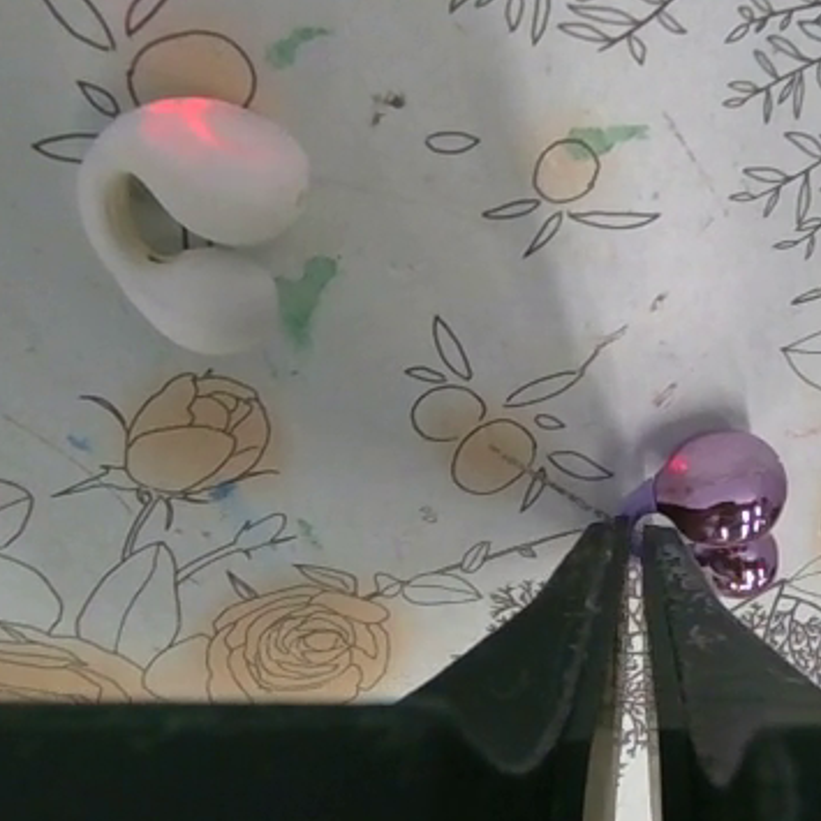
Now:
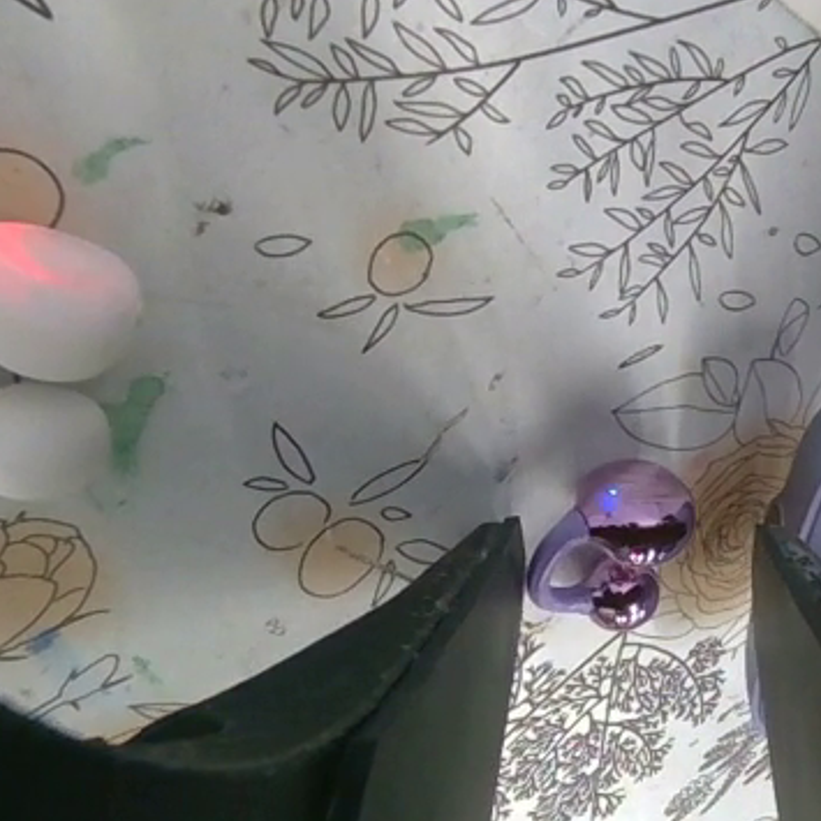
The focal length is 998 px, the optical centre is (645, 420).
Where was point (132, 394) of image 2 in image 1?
[308, 272]
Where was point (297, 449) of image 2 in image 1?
[456, 345]
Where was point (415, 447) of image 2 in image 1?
[572, 358]
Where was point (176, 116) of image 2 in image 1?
[359, 9]
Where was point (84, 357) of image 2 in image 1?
[253, 227]
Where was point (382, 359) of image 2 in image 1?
[543, 266]
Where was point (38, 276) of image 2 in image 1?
[215, 145]
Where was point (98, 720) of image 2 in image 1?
[265, 572]
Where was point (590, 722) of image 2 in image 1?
hidden
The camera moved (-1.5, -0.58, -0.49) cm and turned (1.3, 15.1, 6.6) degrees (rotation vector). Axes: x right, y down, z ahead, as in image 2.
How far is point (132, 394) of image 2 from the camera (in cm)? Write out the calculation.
In image 1: (308, 272)
Lens distortion: small
Corrected for the turn = (308, 272) rotated by (-1.3, -15.1, -6.6) degrees = (-37, 338)
Shift in x = -37 - 132 = -169 px
Pixels from centre = -37 - 645 = -682 px
Depth = (focal length * move right - pixels from centre * move ahead) / shift = (998 * (-1.5) - (-682) * (-0.49)) / (-169) = (-1497 - 334.18) / (-169) = -1831.18 / (-169) = 10.8 cm
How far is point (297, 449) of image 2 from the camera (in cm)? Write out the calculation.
In image 1: (456, 345)
Lens distortion: small
Corrected for the turn = (456, 345) rotated by (-1.3, -15.1, -6.6) degrees = (156, 402)
Shift in x = 156 - 297 = -141 px
Pixels from centre = 156 - 645 = -489 px
Depth = (focal length * move right - pixels from centre * move ahead) / shift = (998 * (-1.5) - (-489) * (-0.49)) / (-141) = (-1497 - 239.61) / (-141) = -1736.61 / (-141) = 12.3 cm
